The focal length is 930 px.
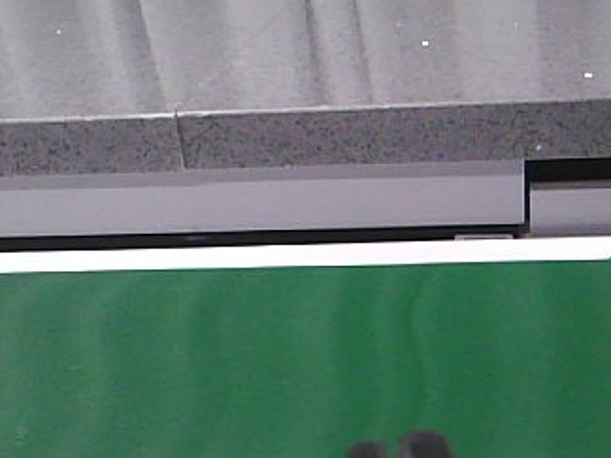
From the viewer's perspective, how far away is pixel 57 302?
431mm

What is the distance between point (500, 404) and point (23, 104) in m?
0.45

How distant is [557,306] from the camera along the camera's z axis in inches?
14.87

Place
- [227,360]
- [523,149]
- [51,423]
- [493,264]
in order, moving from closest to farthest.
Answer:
[51,423] → [227,360] → [493,264] → [523,149]

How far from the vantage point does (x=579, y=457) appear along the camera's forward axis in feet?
0.95

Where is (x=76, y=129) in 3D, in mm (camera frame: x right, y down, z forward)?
(-146, -64, 615)

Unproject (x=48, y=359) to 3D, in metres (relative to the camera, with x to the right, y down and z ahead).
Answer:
(-0.103, 0.053, 0.386)

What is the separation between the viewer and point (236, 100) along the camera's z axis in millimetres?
618

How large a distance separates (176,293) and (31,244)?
0.28 metres

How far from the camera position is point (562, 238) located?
0.59 meters

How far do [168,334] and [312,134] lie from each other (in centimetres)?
22.7

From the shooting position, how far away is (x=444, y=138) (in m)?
0.57

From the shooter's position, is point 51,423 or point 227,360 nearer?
point 51,423

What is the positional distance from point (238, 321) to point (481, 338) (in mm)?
104

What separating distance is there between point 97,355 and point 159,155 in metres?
0.25

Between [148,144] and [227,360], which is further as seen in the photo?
[148,144]

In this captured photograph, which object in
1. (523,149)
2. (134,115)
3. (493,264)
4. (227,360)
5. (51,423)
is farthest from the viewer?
(134,115)

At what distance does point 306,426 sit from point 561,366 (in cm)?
9.7

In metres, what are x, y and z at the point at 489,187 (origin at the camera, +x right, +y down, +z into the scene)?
(0.119, -0.027, 0.593)

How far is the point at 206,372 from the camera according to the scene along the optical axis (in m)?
0.36

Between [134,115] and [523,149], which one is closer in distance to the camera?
[523,149]

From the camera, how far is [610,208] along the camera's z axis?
58.9cm

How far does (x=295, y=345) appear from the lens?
0.37 m
